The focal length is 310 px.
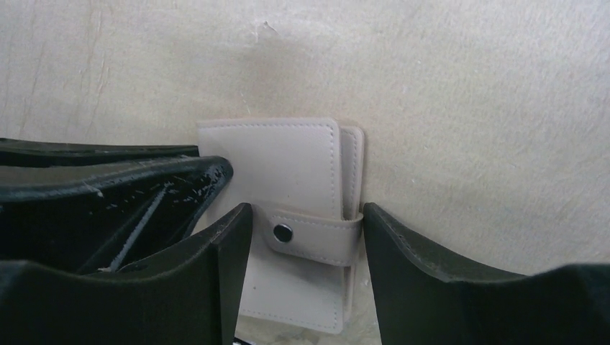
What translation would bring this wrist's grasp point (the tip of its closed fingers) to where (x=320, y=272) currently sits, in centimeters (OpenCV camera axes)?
(0.6, 3.1, 0.4)

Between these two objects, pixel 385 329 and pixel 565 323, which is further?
pixel 385 329

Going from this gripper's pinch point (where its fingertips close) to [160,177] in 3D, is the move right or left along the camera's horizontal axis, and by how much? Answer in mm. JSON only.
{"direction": "left", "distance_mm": 55}

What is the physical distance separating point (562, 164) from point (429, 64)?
67 millimetres

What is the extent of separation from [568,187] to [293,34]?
0.133 meters

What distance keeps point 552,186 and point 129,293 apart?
5.97 inches

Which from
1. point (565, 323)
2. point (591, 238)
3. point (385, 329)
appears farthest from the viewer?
point (591, 238)

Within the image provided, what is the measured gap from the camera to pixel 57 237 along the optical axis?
94 millimetres

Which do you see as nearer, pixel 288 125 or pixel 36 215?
pixel 36 215

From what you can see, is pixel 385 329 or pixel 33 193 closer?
pixel 33 193

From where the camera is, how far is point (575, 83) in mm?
116

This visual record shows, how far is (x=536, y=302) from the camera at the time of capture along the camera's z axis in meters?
0.041

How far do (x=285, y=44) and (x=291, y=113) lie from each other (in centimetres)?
3.1

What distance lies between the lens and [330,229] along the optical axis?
5.51 inches

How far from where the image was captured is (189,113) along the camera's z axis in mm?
164

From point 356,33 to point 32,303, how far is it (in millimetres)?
133

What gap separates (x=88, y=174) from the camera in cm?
9.8

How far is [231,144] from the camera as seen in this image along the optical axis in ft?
0.483

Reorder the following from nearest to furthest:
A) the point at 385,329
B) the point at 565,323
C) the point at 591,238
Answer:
the point at 565,323
the point at 385,329
the point at 591,238

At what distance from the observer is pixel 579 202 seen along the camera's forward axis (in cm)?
12.7

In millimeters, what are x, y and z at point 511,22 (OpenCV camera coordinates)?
(76, -59, 117)

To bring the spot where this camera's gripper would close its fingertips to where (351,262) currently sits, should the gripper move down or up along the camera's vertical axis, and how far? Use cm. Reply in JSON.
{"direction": "down", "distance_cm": 2.4}

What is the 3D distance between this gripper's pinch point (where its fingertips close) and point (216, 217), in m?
0.051

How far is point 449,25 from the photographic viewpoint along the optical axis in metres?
0.122

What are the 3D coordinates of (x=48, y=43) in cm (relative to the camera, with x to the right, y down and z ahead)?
(-15.0, -7.7, 17.6)

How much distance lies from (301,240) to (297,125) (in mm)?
53

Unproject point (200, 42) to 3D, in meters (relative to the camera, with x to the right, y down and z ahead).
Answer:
(-0.054, -0.066, 0.152)
